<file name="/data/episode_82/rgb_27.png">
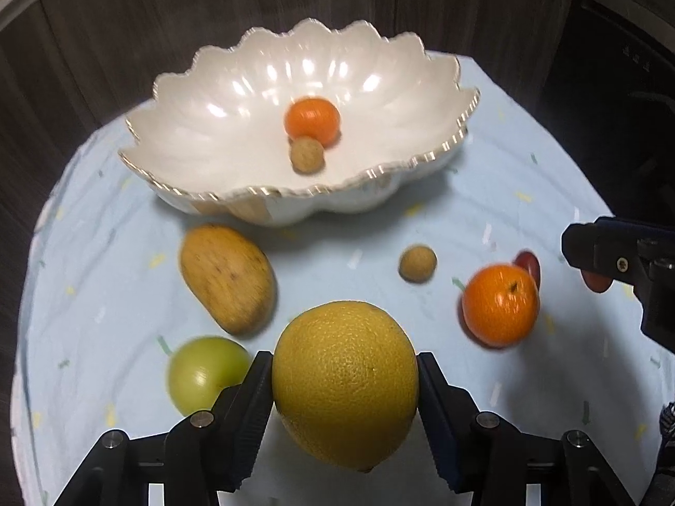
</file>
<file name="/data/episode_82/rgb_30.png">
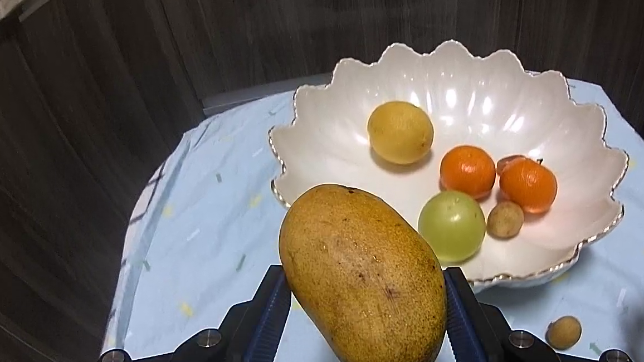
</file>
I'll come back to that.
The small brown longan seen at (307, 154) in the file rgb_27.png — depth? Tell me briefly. Looks like 217 mm.
